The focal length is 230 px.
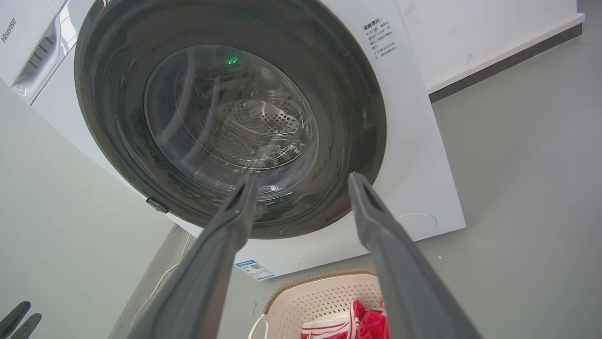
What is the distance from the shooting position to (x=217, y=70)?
37.3 cm

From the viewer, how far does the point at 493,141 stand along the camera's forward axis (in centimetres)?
68.4

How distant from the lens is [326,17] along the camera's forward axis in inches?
9.98

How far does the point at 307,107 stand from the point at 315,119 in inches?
0.92

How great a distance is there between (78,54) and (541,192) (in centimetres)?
92.7

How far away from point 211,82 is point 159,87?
8.4cm

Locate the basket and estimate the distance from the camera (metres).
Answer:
(325, 292), 0.536 metres

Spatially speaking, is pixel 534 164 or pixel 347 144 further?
pixel 534 164

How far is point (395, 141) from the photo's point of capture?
39.5 cm

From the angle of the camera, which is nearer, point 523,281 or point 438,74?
point 523,281

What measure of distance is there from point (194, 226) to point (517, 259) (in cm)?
73.0

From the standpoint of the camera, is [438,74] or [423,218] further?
[438,74]

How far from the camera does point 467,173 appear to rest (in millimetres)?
659

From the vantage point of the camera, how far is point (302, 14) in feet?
0.85

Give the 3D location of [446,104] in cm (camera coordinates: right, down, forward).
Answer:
(59.3, -25.0, 91.9)

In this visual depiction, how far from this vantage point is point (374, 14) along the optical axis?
287 mm

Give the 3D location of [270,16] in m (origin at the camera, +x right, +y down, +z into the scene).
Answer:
(-0.033, -0.174, 0.267)

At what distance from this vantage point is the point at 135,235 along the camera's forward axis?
1.21m
